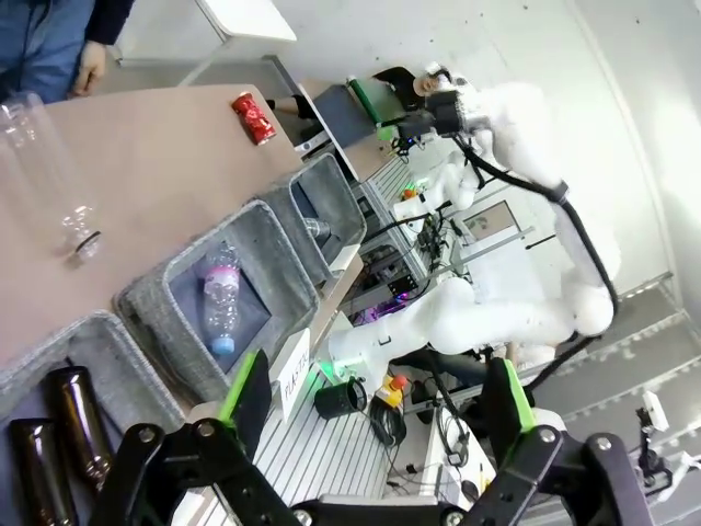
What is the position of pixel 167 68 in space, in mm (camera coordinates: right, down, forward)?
(-1123, -1226, 2040)

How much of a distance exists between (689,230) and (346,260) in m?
3.234

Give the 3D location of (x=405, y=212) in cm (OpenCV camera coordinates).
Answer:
(28.0, -28.8, 198.8)

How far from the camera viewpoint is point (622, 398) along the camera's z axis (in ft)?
7.896

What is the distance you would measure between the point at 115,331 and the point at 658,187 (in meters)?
3.769

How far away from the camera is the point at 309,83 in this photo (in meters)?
1.752

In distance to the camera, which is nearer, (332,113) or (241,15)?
(241,15)

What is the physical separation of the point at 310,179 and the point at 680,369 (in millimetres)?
3027

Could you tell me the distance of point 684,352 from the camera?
2.277m

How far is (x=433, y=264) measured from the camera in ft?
7.066

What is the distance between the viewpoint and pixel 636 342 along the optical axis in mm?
2723

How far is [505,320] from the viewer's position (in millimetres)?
823

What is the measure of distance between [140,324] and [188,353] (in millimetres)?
79

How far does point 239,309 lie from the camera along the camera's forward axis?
0.642m

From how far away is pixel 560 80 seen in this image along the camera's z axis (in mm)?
2642

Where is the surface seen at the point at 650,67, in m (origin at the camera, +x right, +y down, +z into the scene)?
(2.189, -1.472, 2.031)

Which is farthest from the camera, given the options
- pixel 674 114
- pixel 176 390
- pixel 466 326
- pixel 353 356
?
pixel 674 114

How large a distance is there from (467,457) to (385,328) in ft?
2.141

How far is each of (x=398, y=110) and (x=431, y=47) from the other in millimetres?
1078

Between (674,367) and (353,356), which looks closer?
(353,356)

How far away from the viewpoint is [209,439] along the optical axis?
94 millimetres

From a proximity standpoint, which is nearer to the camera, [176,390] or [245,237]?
[176,390]

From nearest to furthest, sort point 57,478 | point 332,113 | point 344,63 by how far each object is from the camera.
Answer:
point 57,478, point 332,113, point 344,63
